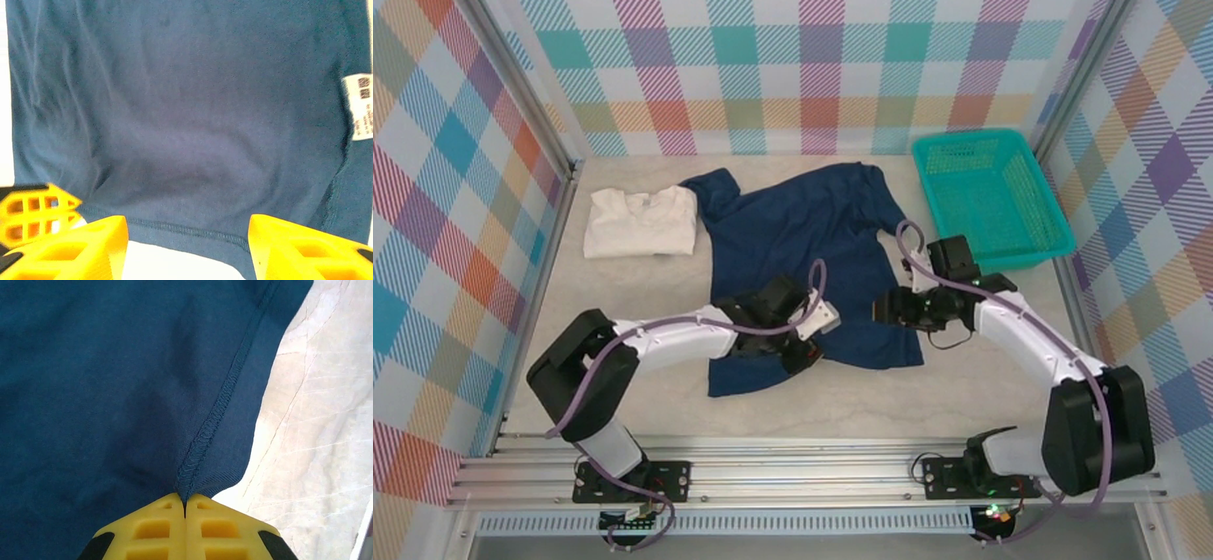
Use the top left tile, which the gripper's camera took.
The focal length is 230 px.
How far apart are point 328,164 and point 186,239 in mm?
130

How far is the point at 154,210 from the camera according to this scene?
220 mm

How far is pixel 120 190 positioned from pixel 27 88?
217 mm

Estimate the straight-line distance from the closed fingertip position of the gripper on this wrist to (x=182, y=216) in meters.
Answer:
0.116

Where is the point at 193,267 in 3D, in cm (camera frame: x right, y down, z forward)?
(0.8, 11.3, 20.5)

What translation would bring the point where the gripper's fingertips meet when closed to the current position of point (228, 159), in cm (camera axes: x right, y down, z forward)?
(3.3, -2.1, 8.3)

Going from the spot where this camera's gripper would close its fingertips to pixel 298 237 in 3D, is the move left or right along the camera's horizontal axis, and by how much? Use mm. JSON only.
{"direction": "right", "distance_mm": 34}

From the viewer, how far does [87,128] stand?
0.257 m

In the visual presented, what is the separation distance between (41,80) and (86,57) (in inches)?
3.39

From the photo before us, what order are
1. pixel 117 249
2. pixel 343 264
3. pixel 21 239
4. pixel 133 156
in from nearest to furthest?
pixel 343 264 → pixel 117 249 → pixel 21 239 → pixel 133 156

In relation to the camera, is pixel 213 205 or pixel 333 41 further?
pixel 213 205

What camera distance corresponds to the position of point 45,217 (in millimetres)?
178

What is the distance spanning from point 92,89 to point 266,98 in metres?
0.181

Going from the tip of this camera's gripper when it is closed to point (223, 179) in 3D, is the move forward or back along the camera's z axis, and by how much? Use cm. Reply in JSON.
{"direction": "forward", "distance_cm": 8.7}

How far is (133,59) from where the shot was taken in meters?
0.213

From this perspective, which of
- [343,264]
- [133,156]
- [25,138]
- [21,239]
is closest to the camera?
[343,264]

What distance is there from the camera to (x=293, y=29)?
145 millimetres

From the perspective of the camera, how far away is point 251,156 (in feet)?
0.547

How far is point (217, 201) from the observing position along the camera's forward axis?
18.5cm

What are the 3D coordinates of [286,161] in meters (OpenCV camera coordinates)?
(0.070, 0.014, 0.155)

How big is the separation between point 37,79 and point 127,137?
0.537 feet

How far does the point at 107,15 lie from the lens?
227 mm

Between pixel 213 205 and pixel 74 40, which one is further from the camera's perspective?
pixel 74 40

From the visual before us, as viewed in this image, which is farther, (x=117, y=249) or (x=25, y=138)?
(x=25, y=138)

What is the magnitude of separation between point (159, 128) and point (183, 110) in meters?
0.030

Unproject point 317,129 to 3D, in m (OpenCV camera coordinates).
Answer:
(0.085, -0.007, 0.143)

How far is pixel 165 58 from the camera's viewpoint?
0.640ft
